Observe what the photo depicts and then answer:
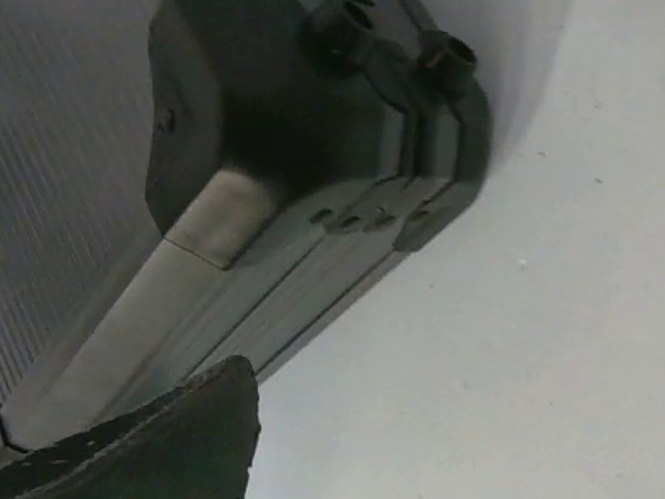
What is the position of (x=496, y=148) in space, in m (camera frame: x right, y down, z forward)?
(0.052, -0.032, 0.226)

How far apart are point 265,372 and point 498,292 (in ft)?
0.342

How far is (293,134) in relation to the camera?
0.531ft

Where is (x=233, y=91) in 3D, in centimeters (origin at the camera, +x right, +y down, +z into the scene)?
(-2.0, -3.3, 16.0)

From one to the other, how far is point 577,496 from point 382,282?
0.100m

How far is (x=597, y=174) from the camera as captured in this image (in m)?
0.202

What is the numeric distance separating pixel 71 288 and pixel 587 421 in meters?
0.154

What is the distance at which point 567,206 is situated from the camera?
210 mm

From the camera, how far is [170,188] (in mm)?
174

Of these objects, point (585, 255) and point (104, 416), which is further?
point (104, 416)

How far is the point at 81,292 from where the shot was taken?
20.9 centimetres

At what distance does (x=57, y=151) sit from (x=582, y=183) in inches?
5.74

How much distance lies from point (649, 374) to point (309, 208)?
0.358 feet

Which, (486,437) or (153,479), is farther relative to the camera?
(486,437)

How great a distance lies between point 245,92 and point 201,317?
67 millimetres

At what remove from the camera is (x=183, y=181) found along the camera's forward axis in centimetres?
17.0

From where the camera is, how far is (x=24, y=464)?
97mm

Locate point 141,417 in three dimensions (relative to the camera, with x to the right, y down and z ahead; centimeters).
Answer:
(-2.8, 2.5, 11.2)

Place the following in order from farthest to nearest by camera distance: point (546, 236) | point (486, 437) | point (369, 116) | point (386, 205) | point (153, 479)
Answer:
point (486, 437)
point (546, 236)
point (386, 205)
point (369, 116)
point (153, 479)

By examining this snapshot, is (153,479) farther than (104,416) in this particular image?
No

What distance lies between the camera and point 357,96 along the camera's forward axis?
170 millimetres

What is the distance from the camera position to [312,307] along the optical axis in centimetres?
24.2

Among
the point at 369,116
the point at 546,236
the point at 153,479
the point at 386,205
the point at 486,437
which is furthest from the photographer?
the point at 486,437
